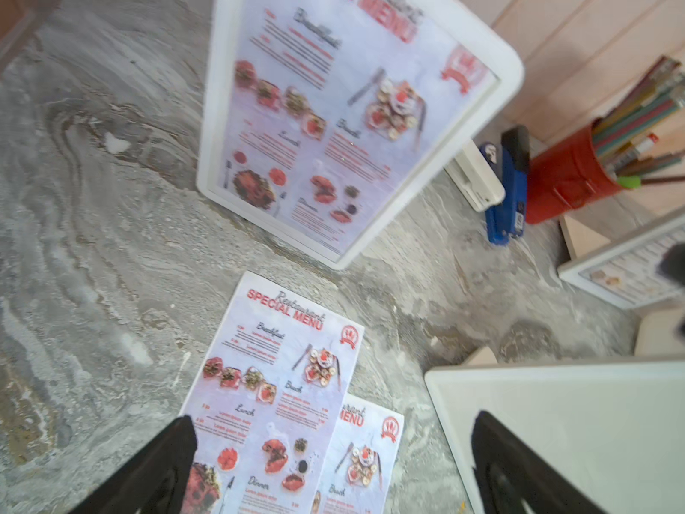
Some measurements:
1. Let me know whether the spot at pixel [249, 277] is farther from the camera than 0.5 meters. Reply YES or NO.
NO
